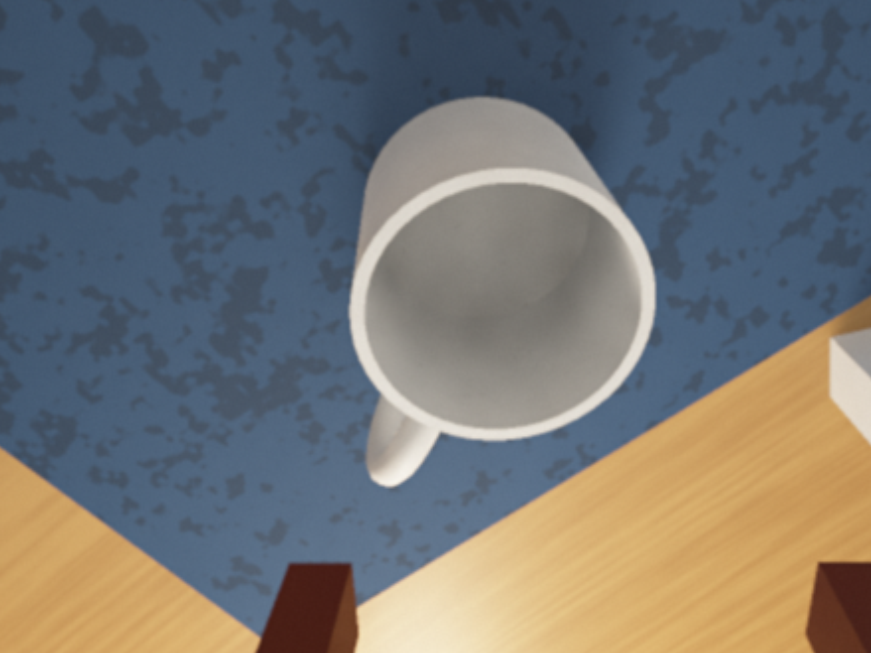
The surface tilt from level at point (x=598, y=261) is 90°.
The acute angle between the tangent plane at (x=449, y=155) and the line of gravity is 0°.
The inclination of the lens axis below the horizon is 61°.
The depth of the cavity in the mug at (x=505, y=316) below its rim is 59 millimetres.
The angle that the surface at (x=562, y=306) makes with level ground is 90°.
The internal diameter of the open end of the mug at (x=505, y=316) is 65 millimetres.
